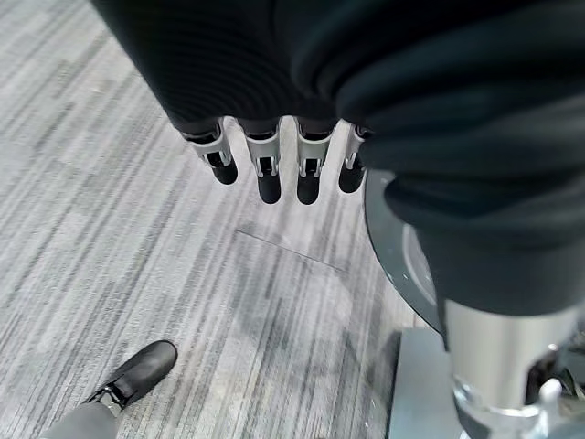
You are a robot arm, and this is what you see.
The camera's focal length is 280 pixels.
camera depth of point (262, 39)	64 mm
point (291, 50) or point (203, 149) in front	Point (291, 50)
point (327, 414) distance from lens	557 mm
